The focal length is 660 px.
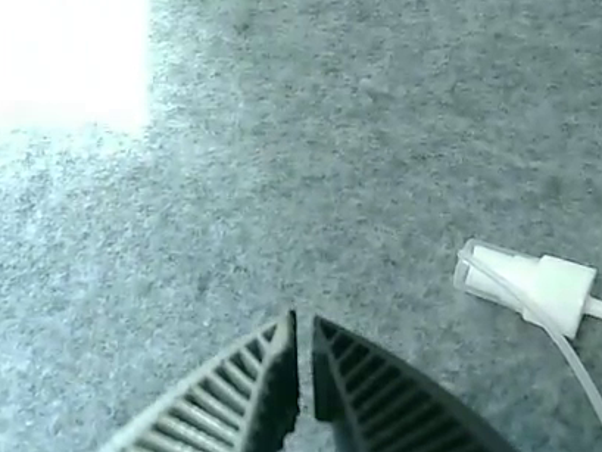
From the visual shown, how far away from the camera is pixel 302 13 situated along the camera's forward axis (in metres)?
0.321

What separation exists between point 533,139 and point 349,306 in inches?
3.94

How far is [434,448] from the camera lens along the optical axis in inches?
3.56

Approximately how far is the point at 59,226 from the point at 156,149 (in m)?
0.049

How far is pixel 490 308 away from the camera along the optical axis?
0.709 ft

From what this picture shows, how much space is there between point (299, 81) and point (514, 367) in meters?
0.157

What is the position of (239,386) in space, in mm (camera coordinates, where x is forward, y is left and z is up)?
(109, 10, -26)

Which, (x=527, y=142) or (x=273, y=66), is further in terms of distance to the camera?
(x=273, y=66)

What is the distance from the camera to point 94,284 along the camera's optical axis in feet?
0.829

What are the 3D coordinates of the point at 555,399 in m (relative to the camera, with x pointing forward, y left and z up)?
(0.195, -0.077, -0.053)

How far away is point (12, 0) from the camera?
36.7 cm

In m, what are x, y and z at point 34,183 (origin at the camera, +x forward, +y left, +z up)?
(0.288, 0.110, 0.018)

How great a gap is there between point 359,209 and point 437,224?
0.030 m

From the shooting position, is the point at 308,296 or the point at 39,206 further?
the point at 39,206

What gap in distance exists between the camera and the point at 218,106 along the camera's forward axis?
29.5 centimetres

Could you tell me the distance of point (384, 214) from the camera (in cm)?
24.6

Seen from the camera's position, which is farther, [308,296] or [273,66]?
[273,66]

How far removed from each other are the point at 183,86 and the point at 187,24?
44 millimetres

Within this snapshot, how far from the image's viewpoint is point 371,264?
23.4 cm

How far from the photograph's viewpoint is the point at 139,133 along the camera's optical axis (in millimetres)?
294

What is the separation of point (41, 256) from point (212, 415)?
186 mm
